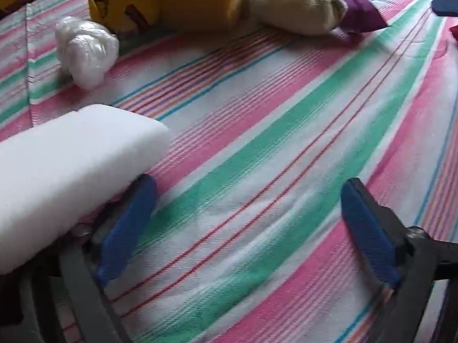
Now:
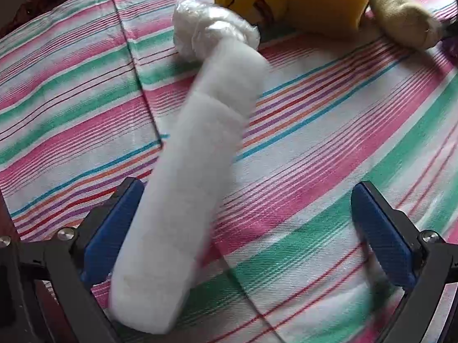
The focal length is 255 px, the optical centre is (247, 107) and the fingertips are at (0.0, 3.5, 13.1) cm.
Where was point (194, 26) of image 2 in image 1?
[64, 41]
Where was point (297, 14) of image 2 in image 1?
[170, 16]
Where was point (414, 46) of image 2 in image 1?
[302, 32]
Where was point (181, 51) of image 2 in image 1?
[62, 65]
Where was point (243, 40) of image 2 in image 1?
[100, 50]
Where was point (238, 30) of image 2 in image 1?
[96, 40]
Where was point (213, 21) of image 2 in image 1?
[75, 35]
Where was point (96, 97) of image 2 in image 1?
out of view
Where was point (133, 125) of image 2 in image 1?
[20, 135]
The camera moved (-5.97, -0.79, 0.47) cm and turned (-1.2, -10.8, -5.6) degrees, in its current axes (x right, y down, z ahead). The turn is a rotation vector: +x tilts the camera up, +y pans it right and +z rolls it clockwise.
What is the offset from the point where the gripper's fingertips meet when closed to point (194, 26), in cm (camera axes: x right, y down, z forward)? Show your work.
Same point in image 1: (64, 41)
Lens distortion: too large to triangulate
Depth by eye ≈ 15.5 cm
Right of the camera ≈ -3.4 cm
Down from the camera ≈ -5.2 cm
From the fingertips = (right, down, depth) - fingertips = (-3.4, -5.2, 15.5) - (0.0, 3.5, 13.1) = (-3.4, -8.7, 2.4) cm
Between the fingers? no
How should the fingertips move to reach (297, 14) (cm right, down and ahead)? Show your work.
Same point in image 1: (170, 16)
Lens distortion: too large to triangulate
Depth by eye ≈ 19.3 cm
Right of the camera ≈ 4.0 cm
Down from the camera ≈ -7.6 cm
From the fingertips = (right, down, depth) - fingertips = (4.0, -7.6, 19.3) - (0.0, 3.5, 13.1) = (4.0, -11.1, 6.2) cm
Between the fingers? no
